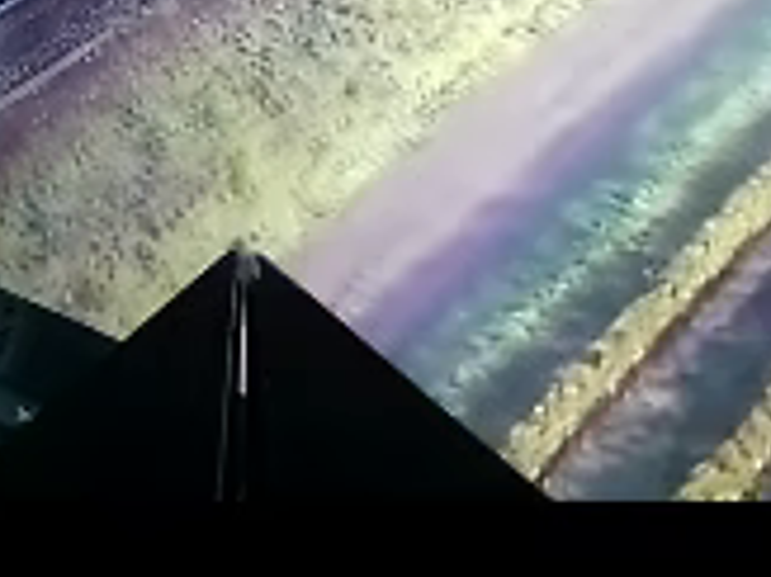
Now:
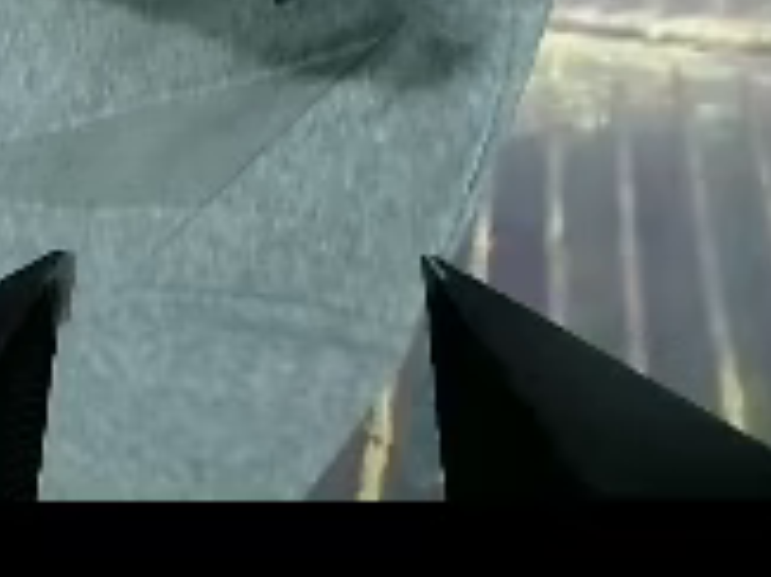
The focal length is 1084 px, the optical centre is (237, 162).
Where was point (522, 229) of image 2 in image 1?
out of view
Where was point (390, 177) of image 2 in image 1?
out of view
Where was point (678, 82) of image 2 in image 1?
out of view
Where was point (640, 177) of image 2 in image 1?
out of view
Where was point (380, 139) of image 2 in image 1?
out of view
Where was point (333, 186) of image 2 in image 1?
out of view
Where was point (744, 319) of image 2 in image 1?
out of view
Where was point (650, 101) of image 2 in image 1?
out of view
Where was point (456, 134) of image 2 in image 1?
out of view
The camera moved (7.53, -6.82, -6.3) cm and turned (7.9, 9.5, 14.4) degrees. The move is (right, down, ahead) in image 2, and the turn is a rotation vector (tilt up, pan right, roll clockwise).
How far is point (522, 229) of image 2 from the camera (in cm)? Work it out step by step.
In image 1: out of view, so can't triangulate
Depth by eye ≈ 40.6 cm
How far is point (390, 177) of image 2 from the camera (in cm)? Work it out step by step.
In image 1: out of view, so can't triangulate
Depth by eye ≈ 41.2 cm
